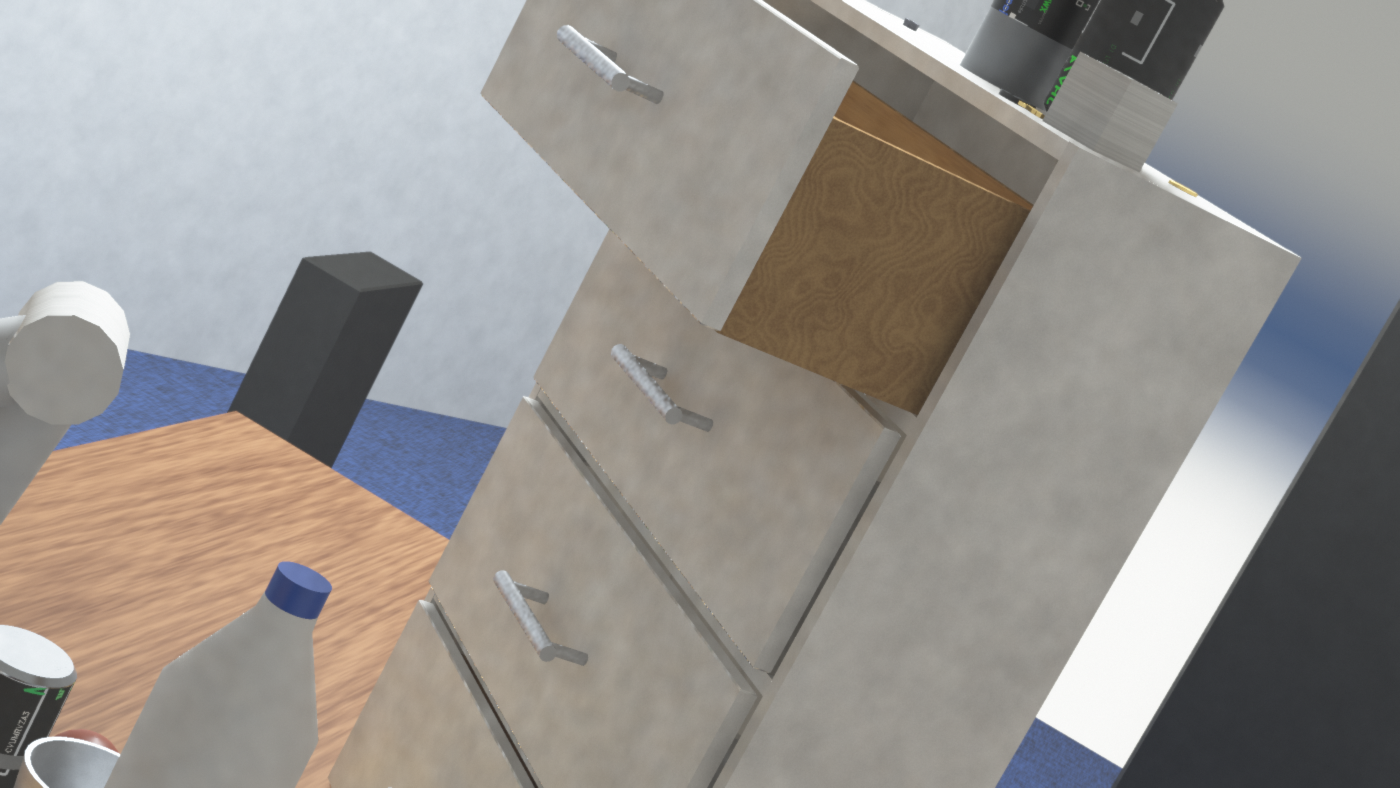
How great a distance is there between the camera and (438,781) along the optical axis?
64.46 inches

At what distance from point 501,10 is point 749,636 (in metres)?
4.111

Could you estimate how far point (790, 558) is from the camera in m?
1.365

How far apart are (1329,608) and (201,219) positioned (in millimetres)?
2378

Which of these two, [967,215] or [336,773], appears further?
[336,773]

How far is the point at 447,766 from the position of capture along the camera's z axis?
163.3 centimetres

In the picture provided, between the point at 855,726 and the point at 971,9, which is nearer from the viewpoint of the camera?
the point at 855,726

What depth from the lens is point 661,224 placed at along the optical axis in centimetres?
134.1

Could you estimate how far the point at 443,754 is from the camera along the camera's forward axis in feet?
5.395

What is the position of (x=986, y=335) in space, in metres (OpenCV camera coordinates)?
(0.151, -0.031, 1.310)

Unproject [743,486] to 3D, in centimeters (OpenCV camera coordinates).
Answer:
(2.5, 5.3, 143.3)

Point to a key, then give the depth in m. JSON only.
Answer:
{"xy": [1021, 103], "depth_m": 1.397}

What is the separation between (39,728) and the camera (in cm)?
147.0

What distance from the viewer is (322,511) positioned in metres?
2.361

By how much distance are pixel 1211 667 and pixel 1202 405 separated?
3051 mm

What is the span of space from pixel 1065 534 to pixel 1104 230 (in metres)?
0.179

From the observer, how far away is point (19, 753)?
1468 mm

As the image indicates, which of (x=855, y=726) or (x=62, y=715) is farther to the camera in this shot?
(x=62, y=715)
